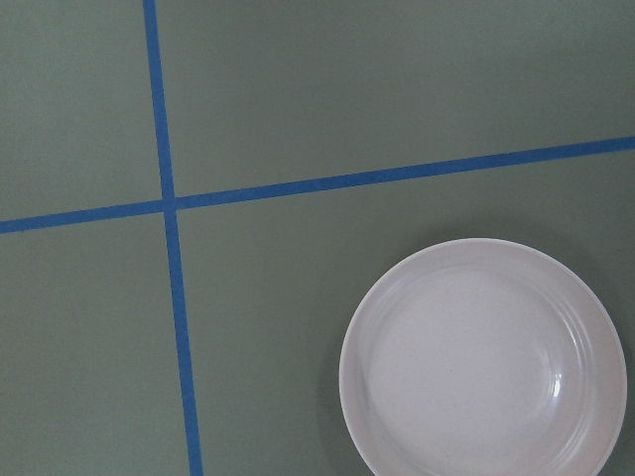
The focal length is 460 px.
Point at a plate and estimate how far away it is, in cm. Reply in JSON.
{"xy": [483, 367], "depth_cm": 34.5}
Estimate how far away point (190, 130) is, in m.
0.374
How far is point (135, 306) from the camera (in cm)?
36.8
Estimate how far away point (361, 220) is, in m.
0.362
